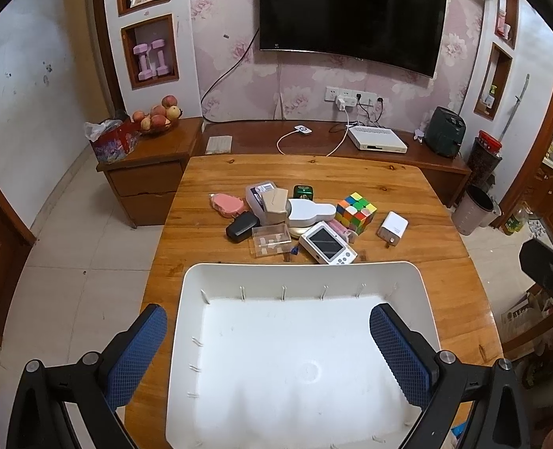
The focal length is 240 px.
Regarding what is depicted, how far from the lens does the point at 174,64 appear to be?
0.959m

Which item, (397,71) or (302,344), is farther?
(397,71)

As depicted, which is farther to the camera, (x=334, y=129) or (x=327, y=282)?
(x=334, y=129)

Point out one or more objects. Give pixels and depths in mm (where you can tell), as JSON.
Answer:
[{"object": "colour cube", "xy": [356, 212], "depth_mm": 402}, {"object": "wooden table", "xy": [443, 265], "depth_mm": 398}, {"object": "black case", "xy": [242, 226], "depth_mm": 411}, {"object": "clear box", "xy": [270, 241]}, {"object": "white charger", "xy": [393, 228], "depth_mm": 419}, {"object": "empty white tray", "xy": [195, 288], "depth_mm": 296}]

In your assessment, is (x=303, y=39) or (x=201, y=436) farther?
(x=303, y=39)

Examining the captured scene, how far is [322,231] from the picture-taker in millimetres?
402

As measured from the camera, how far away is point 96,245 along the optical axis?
116.8cm

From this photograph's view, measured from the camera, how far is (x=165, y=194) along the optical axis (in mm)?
1100

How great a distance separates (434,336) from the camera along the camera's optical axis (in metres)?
0.229

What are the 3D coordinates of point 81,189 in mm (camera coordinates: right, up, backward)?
(-1597, 312, -1513)

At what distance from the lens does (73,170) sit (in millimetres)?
1638

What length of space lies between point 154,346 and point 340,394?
0.276 metres

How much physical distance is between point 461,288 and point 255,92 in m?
1.327

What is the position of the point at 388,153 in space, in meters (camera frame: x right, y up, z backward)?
(0.623, 0.400, -1.205)

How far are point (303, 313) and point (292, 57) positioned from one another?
4.212 feet

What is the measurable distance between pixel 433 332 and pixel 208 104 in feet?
4.781

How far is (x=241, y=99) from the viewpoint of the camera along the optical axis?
1.268 m

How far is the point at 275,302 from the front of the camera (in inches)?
13.47
